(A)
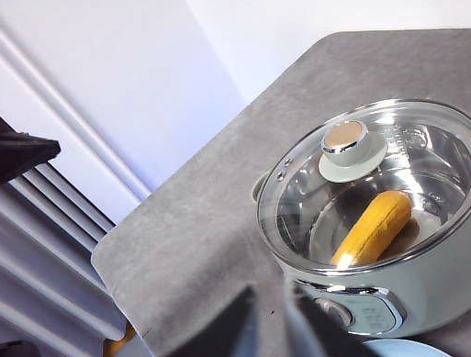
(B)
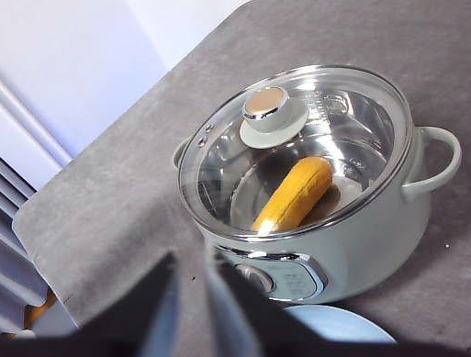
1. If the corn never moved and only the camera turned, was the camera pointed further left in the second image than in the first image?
no
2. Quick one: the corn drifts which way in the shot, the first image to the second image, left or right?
left
